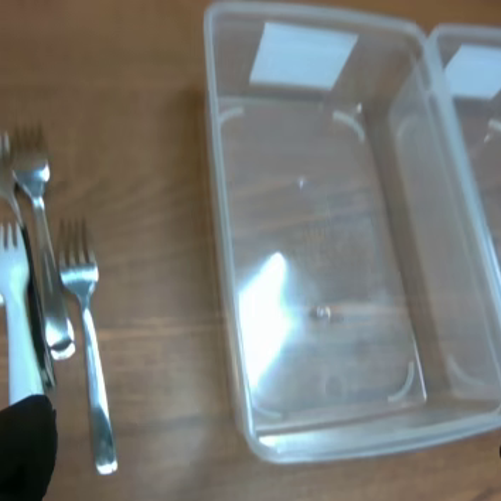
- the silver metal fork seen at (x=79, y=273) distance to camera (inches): 13.1
